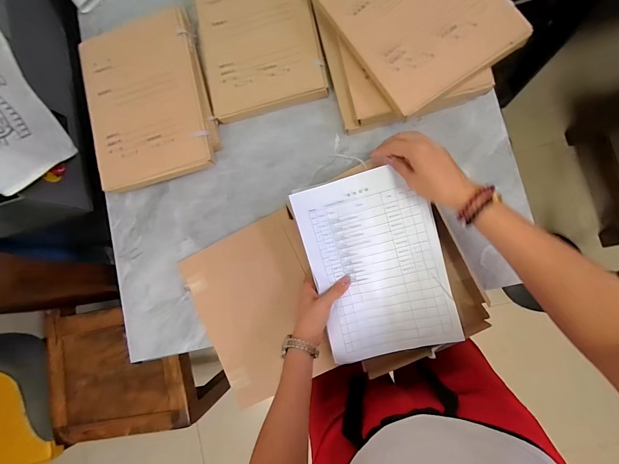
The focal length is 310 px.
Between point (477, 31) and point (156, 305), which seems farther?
point (156, 305)

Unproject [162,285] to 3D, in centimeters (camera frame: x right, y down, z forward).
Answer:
(-30.3, 11.2, 64.3)

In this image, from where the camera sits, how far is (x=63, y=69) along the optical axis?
0.75 metres

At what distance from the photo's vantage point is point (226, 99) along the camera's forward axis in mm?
617

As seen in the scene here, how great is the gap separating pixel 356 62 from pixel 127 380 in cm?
109.4

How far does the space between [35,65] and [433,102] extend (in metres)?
0.79

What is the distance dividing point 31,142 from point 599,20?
7.530 feet

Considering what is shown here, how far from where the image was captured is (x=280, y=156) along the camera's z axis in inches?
24.32

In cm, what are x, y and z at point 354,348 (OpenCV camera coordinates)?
(7.5, 19.3, 50.5)

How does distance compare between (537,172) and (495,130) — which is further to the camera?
(537,172)

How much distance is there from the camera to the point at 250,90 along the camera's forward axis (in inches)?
23.95

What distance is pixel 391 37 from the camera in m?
0.50

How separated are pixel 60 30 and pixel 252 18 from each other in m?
0.51

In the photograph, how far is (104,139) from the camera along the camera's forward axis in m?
0.62

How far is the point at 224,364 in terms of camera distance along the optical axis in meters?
0.60

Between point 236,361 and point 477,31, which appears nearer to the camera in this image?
point 477,31

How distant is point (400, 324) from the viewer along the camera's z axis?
501mm

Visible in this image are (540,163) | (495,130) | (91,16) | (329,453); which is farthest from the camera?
(540,163)

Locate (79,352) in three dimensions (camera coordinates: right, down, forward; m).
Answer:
(-0.768, 0.406, 1.038)

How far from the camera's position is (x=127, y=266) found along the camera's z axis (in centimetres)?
64.8

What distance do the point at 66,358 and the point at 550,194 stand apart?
1962 mm

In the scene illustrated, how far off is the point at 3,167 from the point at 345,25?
628 millimetres

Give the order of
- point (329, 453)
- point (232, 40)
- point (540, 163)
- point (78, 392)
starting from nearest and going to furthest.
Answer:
point (329, 453) → point (232, 40) → point (78, 392) → point (540, 163)
